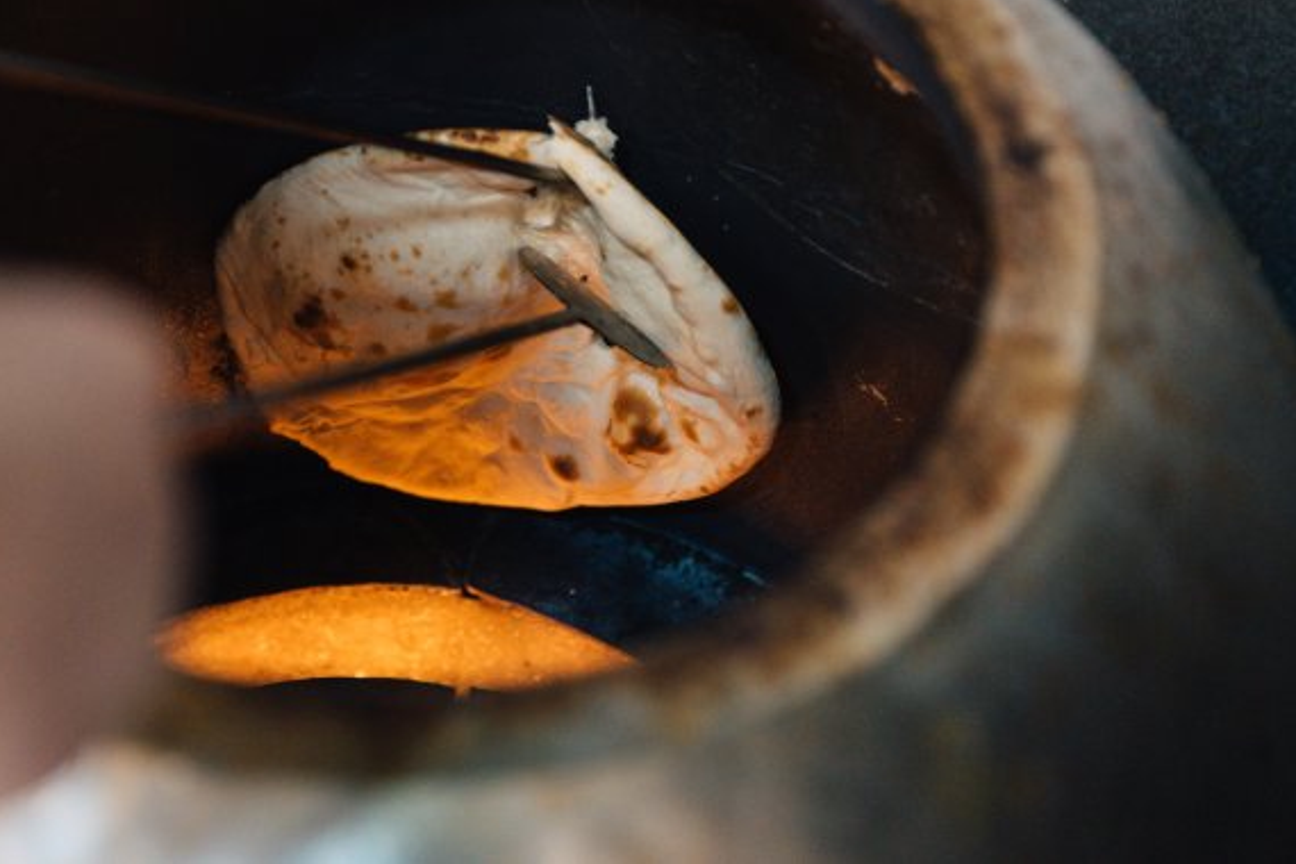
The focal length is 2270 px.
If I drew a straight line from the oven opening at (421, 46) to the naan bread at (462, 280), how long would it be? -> 9.7cm.
